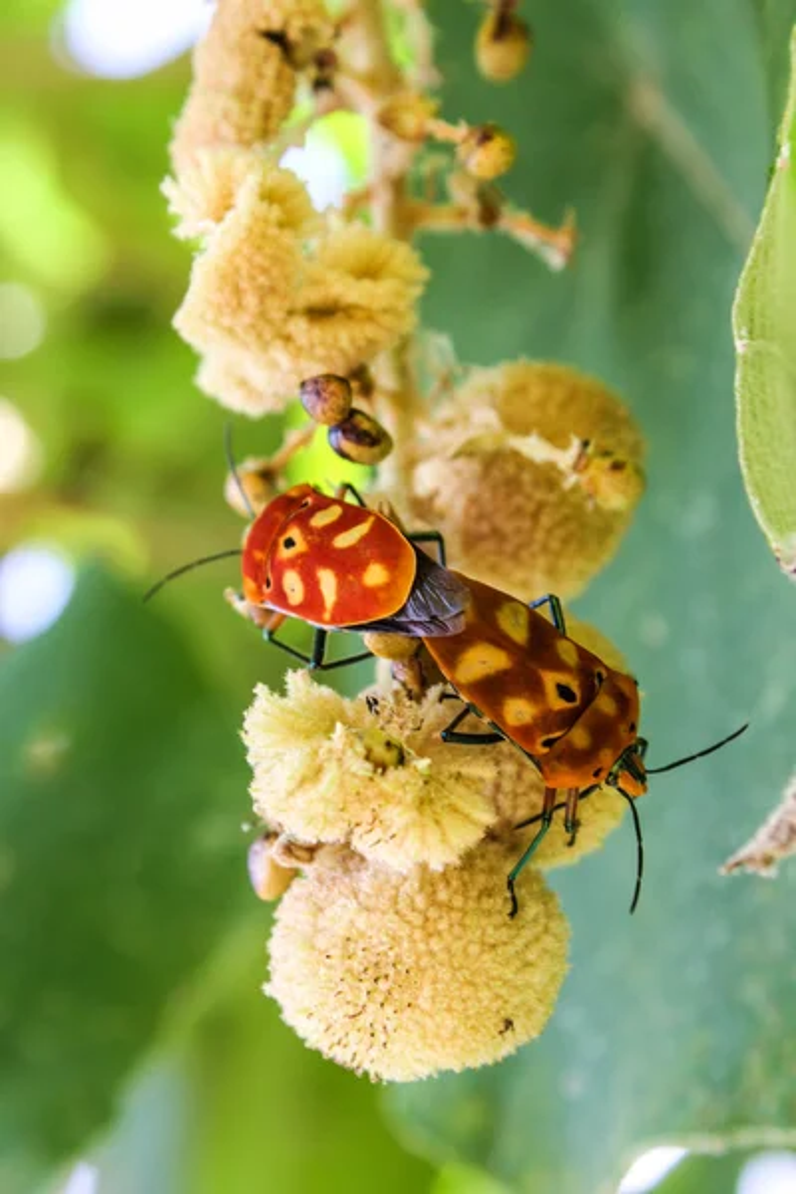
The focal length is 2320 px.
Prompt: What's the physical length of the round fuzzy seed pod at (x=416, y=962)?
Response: 2.1 cm

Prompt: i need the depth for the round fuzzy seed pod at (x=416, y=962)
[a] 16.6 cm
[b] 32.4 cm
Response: a

